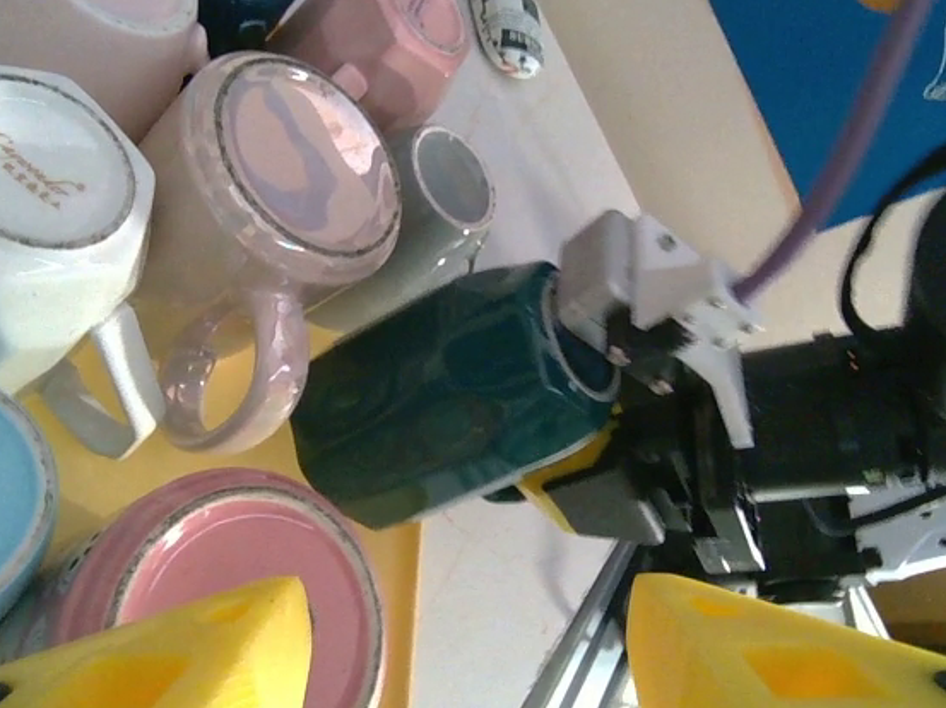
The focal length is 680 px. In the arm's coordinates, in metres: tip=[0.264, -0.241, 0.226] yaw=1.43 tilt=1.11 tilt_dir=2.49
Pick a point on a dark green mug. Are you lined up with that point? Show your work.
Dark green mug: pixel (440, 385)
Where the gripper would land, going straight down: (41, 652)
Error right in the picture ~ 0.074 m
Error up in the picture ~ 0.083 m
Picture right, in the arm's axes = (cos(yaw), sin(yaw)) = (cos(1.43), sin(1.43)) = (0.140, 0.990)
Picture up, in the arm's axes = (-sin(yaw), cos(yaw)) = (-0.990, 0.140)
Move = error right * picture right + error up * picture up = 0.074 * (0.140, 0.990) + 0.083 * (-0.990, 0.140) = (-0.072, 0.085) m
Target = tip + move = (0.264, -0.241) + (-0.072, 0.085) = (0.192, -0.156) m
Length of the move = sqrt((-0.072)**2 + 0.085**2) = 0.111 m
Lined up (within 0.02 m)? 0.111 >= 0.02, so no
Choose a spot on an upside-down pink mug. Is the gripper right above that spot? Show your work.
Upside-down pink mug: pixel (295, 146)
Where the gripper would land, going straight down: (41, 652)
Error right in the picture ~ 0.009 m
Error up in the picture ~ 0.150 m
Picture right, in the arm's axes = (cos(yaw), sin(yaw)) = (cos(1.43), sin(1.43)) = (0.140, 0.990)
Picture up, in the arm's axes = (-sin(yaw), cos(yaw)) = (-0.990, 0.140)
Move = error right * picture right + error up * picture up = 0.009 * (0.140, 0.990) + 0.150 * (-0.990, 0.140) = (-0.147, 0.030) m
Target = tip + move = (0.264, -0.241) + (-0.147, 0.030) = (0.117, -0.211) m
Length of the move = sqrt((-0.147)**2 + 0.030**2) = 0.150 m
Lined up (within 0.02 m)? 0.150 >= 0.02, so no
